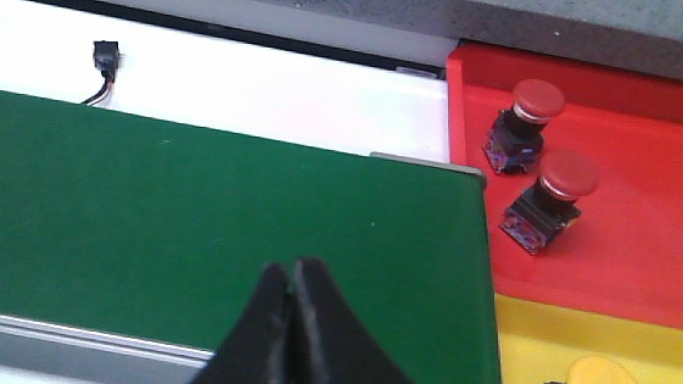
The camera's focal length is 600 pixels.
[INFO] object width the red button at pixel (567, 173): 3.7 centimeters
